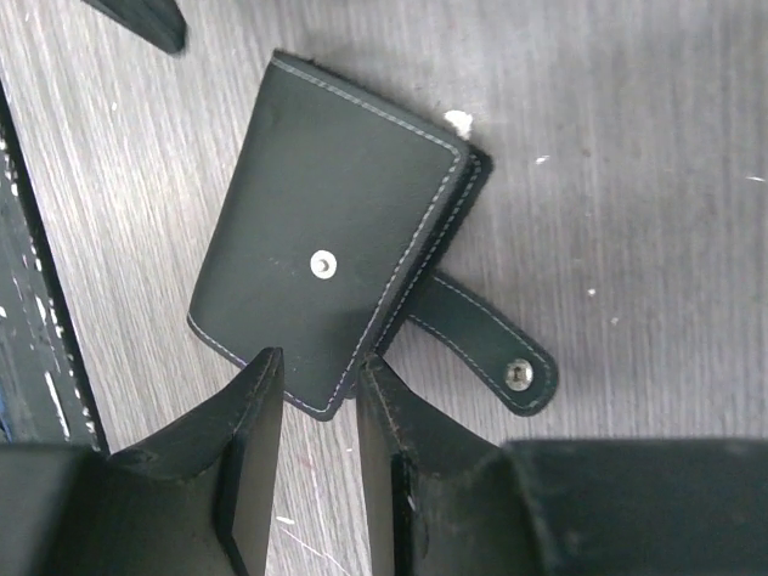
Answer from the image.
Are my jaws positioned on the right of the card holder near (356, 182)?
=> no
Moving 8 cm along the pointing direction, do the gripper's fingertips undershoot the card holder near (356, 182)?
=> no
Does the metal snap stud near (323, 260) lie within 7.8 cm of the gripper's fingertips in a direct line?
=> yes
